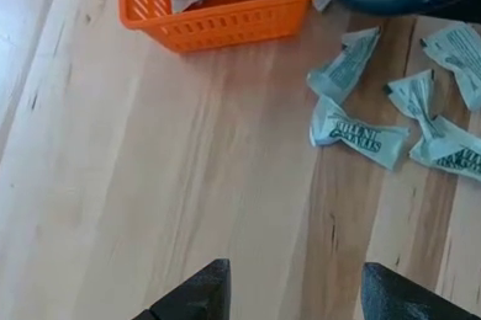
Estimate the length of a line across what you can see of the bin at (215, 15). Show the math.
Real span ≈ 10.6 cm
Opposite edges: (121, 20), (302, 20)
Apparent span = 302 - 121 = 181 px
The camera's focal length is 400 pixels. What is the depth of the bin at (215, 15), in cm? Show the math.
Distance from the camera = focal length × real span / apparent span = 400 × 10.6 / 181 = 23.4 cm
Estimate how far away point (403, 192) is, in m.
0.247
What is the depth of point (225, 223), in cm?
25.9
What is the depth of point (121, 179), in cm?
27.2
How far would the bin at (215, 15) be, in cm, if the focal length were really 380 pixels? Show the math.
Distance from the camera = focal length × real span / apparent span = 380 × 10.6 / 181 = 22.3 cm
